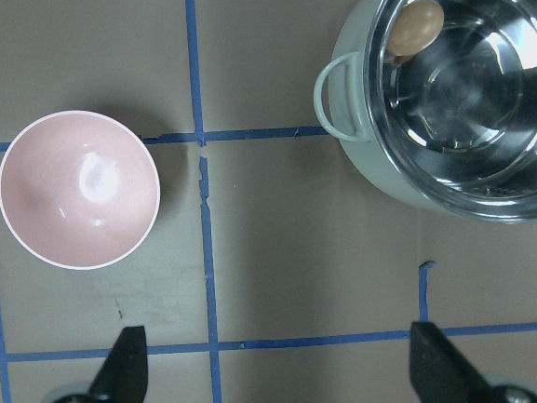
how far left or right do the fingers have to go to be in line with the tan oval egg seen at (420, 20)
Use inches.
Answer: Approximately 6 inches right.
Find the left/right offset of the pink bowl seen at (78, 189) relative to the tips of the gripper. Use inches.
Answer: Should be 7 inches left.
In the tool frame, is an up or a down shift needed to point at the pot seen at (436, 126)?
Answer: You'd move up.
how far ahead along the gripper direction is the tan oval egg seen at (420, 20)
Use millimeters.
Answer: About 249 millimeters along the axis.
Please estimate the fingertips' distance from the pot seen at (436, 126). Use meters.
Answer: Something like 0.34 meters.
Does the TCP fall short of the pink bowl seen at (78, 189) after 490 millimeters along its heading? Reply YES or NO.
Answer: NO
